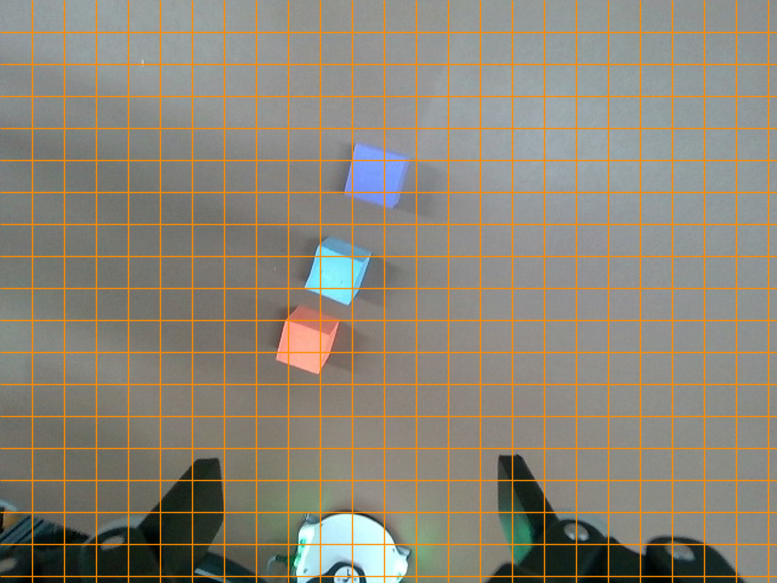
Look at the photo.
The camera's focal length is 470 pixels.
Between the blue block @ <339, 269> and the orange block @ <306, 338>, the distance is 4.2 inches.
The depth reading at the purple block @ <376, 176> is 21.5 inches.
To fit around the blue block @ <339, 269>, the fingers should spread 2.6 inches.
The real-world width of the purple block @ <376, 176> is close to 2.6 inches.
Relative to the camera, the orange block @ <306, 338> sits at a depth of 24.5 inches.
